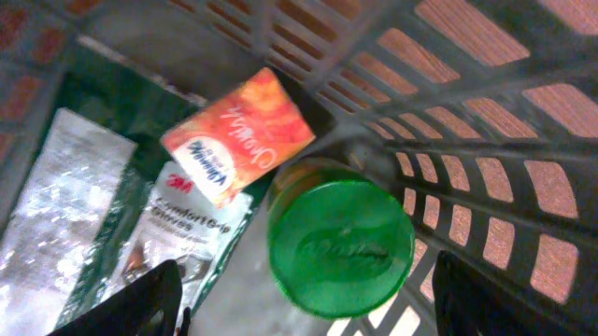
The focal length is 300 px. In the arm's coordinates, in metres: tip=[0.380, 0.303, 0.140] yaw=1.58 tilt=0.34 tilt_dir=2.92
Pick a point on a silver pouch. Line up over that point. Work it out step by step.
Silver pouch: at (56, 215)
Going straight down, the gripper lands at: (293, 247)
Error right in the image ≈ -0.127 m
Error up in the image ≈ -0.001 m
Image right, in the arm's axes = (cos(yaw), sin(yaw)) = (cos(1.58), sin(1.58)) = (-0.009, 1.000)
Image up, in the arm's axes = (-sin(yaw), cos(yaw)) = (-1.000, -0.009)
Move = error right × image right + error up × image up = -0.127 × (-0.009, 1.000) + (-0.001) × (-1.000, -0.009) = (0.002, -0.127) m
Target = tip + move = (0.380, 0.303) + (0.002, -0.127) = (0.382, 0.176) m
Distance to move = √(0.002² + (-0.127)²) = 0.127 m
Lined up before moving (within 0.02 m)? 0.127 ≥ 0.02, so no
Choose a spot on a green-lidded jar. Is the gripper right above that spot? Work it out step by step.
Green-lidded jar: at (341, 245)
Going straight down, the gripper lands at: (293, 247)
Error right in the image ≈ 0.019 m
Error up in the image ≈ 0.001 m
Image right, in the arm's axes = (cos(yaw), sin(yaw)) = (cos(1.58), sin(1.58)) = (-0.009, 1.000)
Image up, in the arm's axes = (-sin(yaw), cos(yaw)) = (-1.000, -0.009)
Move = error right × image right + error up × image up = 0.019 × (-0.009, 1.000) + 0.001 × (-1.000, -0.009) = (-0.001, 0.019) m
Target = tip + move = (0.380, 0.303) + (-0.001, 0.019) = (0.379, 0.322) m
Distance to move = √((-0.001)² + 0.019²) = 0.019 m
Lined up (within 0.02 m)? 0.019 < 0.02, so yes
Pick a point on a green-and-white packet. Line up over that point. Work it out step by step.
Green-and-white packet: at (187, 224)
Going straight down, the gripper lands at: (293, 247)
Error right in the image ≈ -0.057 m
Error up in the image ≈ -0.007 m (measured in the arm's xy plane; from this camera angle, the point appears above the landing spot)
Image right, in the arm's axes = (cos(yaw), sin(yaw)) = (cos(1.58), sin(1.58)) = (-0.009, 1.000)
Image up, in the arm's axes = (-sin(yaw), cos(yaw)) = (-1.000, -0.009)
Move = error right × image right + error up × image up = -0.057 × (-0.009, 1.000) + (-0.007) × (-1.000, -0.009) = (0.008, -0.057) m
Target = tip + move = (0.380, 0.303) + (0.008, -0.057) = (0.388, 0.246) m
Distance to move = √(0.008² + (-0.057)²) = 0.058 m
Lined up before moving (within 0.02 m)? 0.058 ≥ 0.02, so no
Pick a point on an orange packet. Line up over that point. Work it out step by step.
Orange packet: at (237, 135)
Going straight down, the gripper lands at: (293, 247)
Error right in the image ≈ -0.026 m
Error up in the image ≈ 0.042 m
Image right, in the arm's axes = (cos(yaw), sin(yaw)) = (cos(1.58), sin(1.58)) = (-0.009, 1.000)
Image up, in the arm's axes = (-sin(yaw), cos(yaw)) = (-1.000, -0.009)
Move = error right × image right + error up × image up = -0.026 × (-0.009, 1.000) + 0.042 × (-1.000, -0.009) = (-0.042, -0.026) m
Target = tip + move = (0.380, 0.303) + (-0.042, -0.026) = (0.338, 0.277) m
Distance to move = √((-0.042)² + (-0.026)²) = 0.049 m
Lined up before moving (within 0.02 m)? 0.049 ≥ 0.02, so no
